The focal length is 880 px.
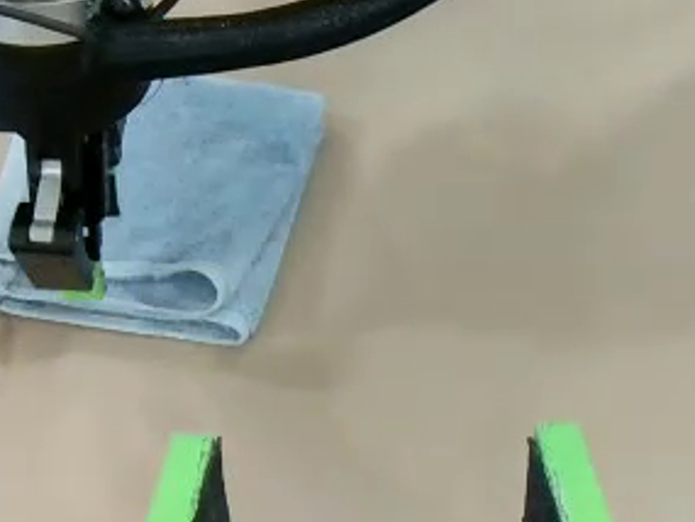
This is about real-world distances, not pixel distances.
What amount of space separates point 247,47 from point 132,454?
24.4 centimetres

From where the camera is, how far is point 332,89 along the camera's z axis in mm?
565

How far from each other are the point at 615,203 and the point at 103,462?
1.056ft

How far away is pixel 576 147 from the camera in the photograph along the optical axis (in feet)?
1.74

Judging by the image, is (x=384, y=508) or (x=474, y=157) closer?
(x=384, y=508)

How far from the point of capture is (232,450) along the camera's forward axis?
1.426 feet

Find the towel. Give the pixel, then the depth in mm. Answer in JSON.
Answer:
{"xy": [186, 186], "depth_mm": 525}

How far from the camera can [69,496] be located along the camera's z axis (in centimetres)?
42.3

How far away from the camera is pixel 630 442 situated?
0.42m

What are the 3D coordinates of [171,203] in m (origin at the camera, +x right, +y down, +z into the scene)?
(-0.105, -0.034, 0.520)

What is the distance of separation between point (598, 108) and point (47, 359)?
368 millimetres

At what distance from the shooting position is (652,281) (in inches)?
18.69

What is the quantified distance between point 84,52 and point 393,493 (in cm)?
25.2

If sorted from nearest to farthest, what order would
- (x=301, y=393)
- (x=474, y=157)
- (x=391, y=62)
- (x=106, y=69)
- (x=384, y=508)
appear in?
(x=106, y=69) < (x=384, y=508) < (x=301, y=393) < (x=474, y=157) < (x=391, y=62)

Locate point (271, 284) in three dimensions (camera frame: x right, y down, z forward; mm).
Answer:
(-42, 13, 487)

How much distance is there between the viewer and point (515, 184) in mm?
516

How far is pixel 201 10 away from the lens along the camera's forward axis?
2.021ft

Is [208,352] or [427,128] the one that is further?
[427,128]
